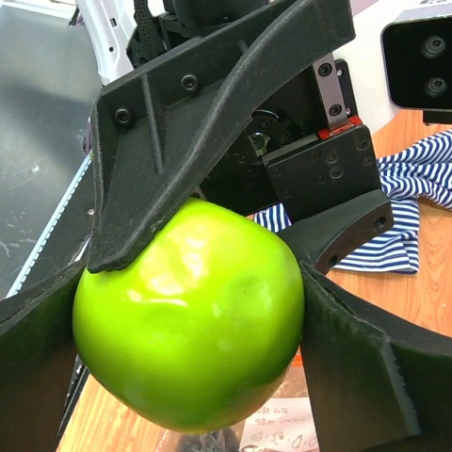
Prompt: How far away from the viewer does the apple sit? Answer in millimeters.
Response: 96mm

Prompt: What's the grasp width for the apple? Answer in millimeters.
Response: 70mm

